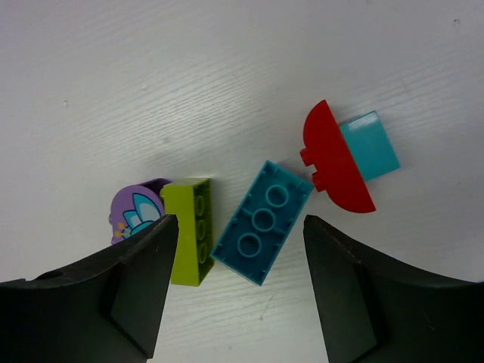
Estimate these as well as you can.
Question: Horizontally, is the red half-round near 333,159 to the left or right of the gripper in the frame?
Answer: Right

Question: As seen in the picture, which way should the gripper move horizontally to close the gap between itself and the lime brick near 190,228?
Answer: Left

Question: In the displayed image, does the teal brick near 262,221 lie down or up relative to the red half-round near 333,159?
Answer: Down

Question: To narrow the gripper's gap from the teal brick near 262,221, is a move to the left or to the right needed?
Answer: Right

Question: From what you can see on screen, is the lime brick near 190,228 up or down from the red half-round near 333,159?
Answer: Down

